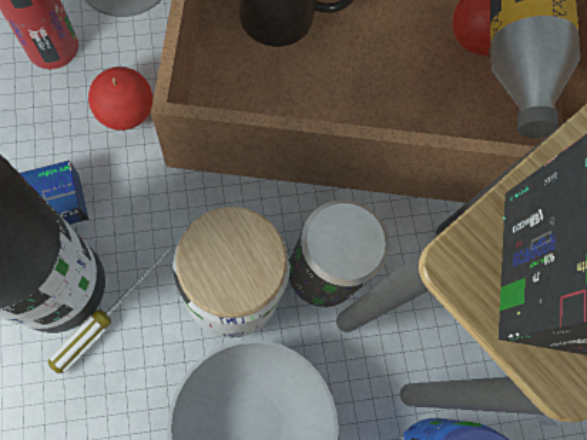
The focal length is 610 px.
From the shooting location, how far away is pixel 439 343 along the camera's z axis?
0.569 metres

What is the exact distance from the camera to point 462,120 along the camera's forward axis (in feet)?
2.068

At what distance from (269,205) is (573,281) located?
37.6 centimetres

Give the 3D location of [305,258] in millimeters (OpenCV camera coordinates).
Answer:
(9, 28, 457)

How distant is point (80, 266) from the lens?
1.510 feet

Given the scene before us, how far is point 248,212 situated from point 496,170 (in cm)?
21.9

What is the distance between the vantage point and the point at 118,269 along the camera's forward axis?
558mm

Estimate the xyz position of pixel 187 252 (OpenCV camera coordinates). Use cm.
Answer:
(-7.5, 2.3, 43.2)

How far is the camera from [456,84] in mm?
641

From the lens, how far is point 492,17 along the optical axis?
54.2 centimetres

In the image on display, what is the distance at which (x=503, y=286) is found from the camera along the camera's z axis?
0.298m

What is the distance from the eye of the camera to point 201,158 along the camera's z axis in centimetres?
56.0

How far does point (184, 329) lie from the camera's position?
550 millimetres

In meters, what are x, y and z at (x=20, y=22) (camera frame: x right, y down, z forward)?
(-0.241, -0.175, 0.521)
